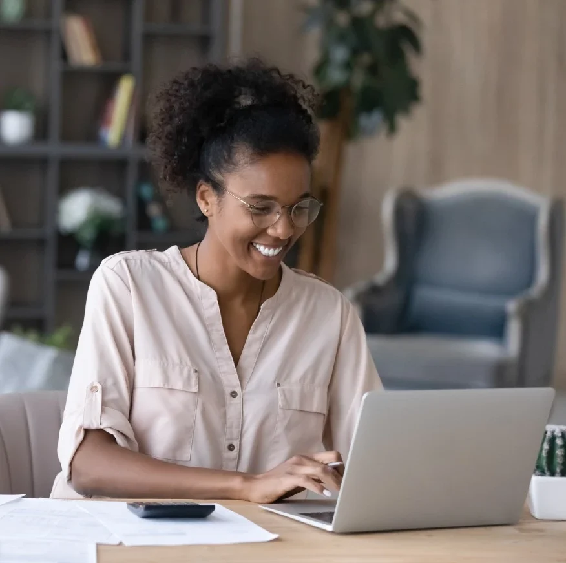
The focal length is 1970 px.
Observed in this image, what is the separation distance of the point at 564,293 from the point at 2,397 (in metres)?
9.11

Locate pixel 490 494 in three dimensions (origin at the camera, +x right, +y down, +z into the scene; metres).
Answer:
(0.27, 0.27, 2.53)

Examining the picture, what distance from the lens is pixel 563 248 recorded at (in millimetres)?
9584

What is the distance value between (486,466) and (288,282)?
1211mm

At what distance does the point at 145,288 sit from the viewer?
3.39 meters

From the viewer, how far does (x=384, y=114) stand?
966cm

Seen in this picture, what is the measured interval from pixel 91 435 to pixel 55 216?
7166mm

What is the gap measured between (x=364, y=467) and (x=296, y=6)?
893cm

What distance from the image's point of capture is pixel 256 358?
135 inches

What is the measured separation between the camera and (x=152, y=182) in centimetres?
1038

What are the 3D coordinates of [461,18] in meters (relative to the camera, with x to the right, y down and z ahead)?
(1.08, -1.59, 11.96)

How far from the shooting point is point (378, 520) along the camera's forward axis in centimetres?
243

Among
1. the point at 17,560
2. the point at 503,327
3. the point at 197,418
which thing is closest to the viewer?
the point at 17,560

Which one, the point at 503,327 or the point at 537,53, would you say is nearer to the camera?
the point at 503,327

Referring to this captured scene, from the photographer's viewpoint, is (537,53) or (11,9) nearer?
(11,9)

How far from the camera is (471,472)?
2.48 metres

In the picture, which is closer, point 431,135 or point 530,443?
point 530,443

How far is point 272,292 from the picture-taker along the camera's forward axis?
3.63 metres

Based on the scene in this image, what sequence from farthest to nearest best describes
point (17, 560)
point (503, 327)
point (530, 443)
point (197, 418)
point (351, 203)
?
point (351, 203)
point (503, 327)
point (197, 418)
point (530, 443)
point (17, 560)

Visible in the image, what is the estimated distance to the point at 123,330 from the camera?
3.26m

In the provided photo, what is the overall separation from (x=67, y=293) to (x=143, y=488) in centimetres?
776

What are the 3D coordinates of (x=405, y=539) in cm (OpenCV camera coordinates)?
(15, 31, 239)

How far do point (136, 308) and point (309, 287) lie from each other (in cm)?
48
